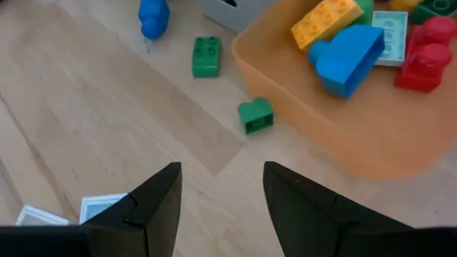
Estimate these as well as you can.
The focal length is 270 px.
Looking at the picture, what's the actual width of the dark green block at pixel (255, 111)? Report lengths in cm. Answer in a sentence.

To fit around the dark green block at pixel (255, 111), the fingers should spread 3.2 cm.

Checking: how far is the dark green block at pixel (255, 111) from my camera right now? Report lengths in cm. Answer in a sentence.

From where the picture was taken, the dark green block at pixel (255, 111) is about 25.8 cm away.

